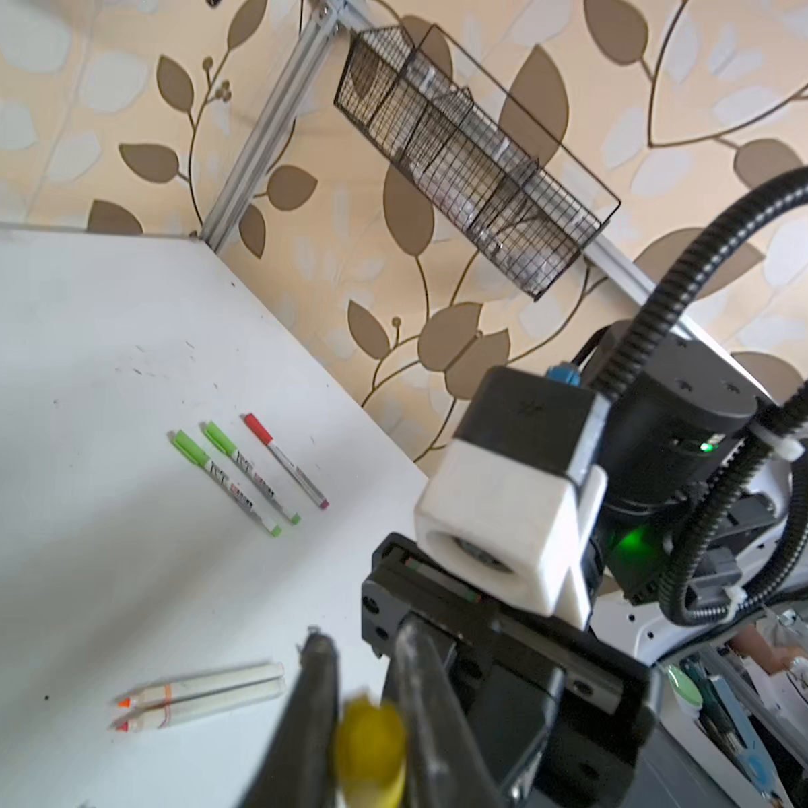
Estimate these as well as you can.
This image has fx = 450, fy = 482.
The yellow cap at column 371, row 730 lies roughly 2.4 cm from the fingertips.
